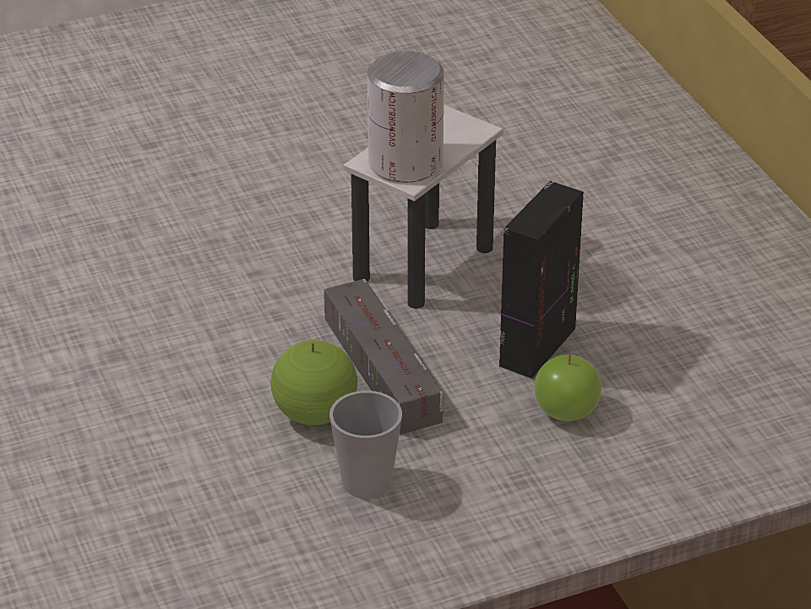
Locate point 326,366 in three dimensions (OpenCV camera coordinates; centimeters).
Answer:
(-7.4, 5.8, 204.7)

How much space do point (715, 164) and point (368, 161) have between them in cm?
46.7

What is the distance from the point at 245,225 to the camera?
2.349 m

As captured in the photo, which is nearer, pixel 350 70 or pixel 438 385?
pixel 438 385

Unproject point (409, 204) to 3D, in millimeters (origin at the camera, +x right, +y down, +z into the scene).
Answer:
(4, -98, 2159)

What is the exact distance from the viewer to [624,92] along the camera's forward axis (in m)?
2.560

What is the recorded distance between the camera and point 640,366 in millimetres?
2160

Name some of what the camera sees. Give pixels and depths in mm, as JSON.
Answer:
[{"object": "cup", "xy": [366, 441], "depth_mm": 1954}, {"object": "box", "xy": [540, 278], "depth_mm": 2078}]

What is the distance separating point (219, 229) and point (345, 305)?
23.4 centimetres

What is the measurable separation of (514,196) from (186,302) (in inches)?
15.38

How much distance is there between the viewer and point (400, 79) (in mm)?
2098

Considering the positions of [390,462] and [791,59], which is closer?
[390,462]

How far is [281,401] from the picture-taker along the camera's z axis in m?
2.058

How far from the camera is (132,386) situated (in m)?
2.135

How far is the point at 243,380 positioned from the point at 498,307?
0.911 feet

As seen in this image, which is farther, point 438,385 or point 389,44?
point 389,44

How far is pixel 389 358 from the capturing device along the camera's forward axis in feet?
6.916

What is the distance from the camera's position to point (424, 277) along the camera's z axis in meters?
2.217
